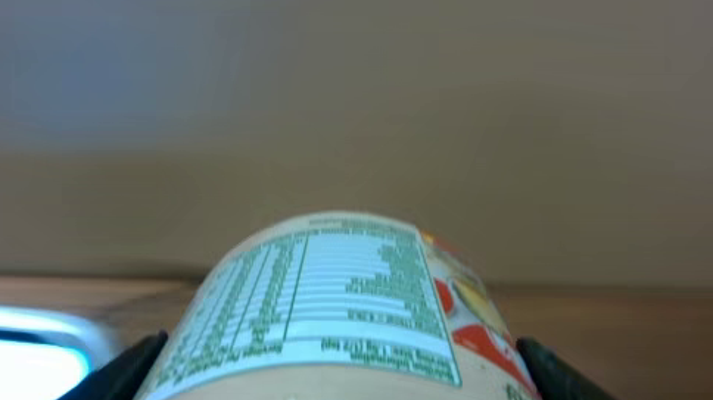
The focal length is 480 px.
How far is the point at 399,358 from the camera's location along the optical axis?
0.063 meters

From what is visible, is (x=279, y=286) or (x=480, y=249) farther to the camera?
(x=480, y=249)

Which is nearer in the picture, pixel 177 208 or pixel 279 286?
pixel 279 286

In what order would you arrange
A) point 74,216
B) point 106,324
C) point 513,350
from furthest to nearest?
point 106,324 → point 74,216 → point 513,350

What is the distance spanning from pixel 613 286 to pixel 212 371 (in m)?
0.363

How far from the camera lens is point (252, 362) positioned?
0.202 ft

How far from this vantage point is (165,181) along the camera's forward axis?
24.0cm

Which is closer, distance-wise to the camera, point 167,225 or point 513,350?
point 513,350

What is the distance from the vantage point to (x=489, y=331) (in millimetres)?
76

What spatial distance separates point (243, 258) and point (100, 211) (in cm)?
20.5

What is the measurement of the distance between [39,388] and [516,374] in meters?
0.204

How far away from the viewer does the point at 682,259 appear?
33.4cm

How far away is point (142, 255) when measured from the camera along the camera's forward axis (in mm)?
289

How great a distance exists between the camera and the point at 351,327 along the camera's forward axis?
6.6cm

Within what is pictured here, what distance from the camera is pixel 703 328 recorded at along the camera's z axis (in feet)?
1.172

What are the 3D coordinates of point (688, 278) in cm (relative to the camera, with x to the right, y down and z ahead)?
(24.3, 5.7, 35.6)

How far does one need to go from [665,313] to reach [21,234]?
0.433 metres

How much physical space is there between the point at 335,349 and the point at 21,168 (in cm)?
22.9

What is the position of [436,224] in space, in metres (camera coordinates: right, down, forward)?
(0.047, 0.014, 0.282)

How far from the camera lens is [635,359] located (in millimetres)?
334

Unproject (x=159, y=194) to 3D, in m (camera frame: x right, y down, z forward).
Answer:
(-0.103, -0.003, 0.247)

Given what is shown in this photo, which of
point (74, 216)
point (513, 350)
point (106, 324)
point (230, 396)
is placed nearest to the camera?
point (230, 396)

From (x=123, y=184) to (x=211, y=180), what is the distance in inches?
1.76
